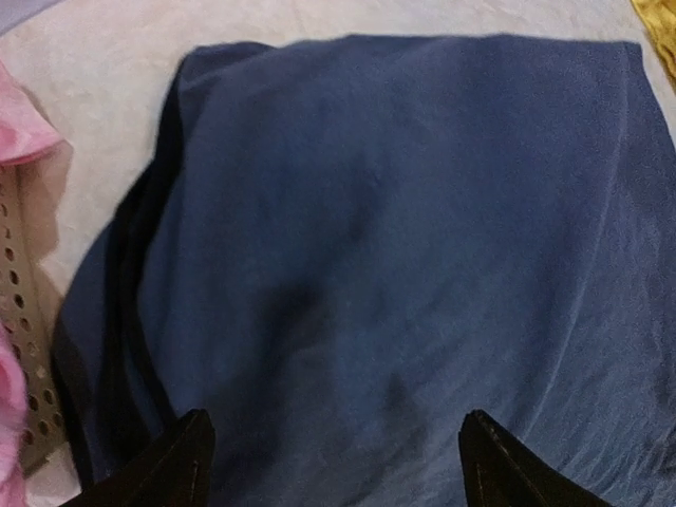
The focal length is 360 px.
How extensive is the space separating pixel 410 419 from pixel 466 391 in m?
0.039

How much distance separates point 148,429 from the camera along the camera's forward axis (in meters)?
0.175

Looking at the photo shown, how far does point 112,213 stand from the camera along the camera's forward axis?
0.621 ft

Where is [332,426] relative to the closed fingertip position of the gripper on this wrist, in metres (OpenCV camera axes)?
(-0.002, 0.049, 0.096)

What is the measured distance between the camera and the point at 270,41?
0.689 ft

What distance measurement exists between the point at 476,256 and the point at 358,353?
9.1 centimetres

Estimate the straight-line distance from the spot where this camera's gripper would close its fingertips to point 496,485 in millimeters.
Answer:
47

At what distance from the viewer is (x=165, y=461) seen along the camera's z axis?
64 mm

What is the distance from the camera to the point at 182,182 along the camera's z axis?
0.615ft

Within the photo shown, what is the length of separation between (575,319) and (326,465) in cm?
19.1

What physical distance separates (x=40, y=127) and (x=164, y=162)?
9.2cm

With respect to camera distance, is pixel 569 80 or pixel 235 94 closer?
pixel 235 94

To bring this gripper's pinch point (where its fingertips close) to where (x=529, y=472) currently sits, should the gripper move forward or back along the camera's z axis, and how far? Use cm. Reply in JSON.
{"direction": "back", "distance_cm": 3.5}

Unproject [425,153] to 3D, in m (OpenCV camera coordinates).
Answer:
(0.054, -0.057, 0.207)

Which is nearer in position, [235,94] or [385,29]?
[235,94]

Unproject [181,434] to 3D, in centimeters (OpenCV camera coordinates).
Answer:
(-3.8, 4.6, 7.5)

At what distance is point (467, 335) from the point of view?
0.202 metres

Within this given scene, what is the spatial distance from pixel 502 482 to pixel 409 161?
0.175m

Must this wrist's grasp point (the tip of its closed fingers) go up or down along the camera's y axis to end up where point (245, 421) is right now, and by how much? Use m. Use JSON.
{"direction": "down", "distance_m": 0.044}

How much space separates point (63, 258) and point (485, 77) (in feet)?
1.012

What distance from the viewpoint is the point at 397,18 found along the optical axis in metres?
0.221

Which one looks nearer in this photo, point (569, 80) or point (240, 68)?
point (240, 68)

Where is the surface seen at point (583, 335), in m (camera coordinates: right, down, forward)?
(0.177, 0.062, 0.210)

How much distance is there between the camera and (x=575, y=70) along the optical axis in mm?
234

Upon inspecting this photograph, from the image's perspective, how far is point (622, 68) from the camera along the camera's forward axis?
24.4cm
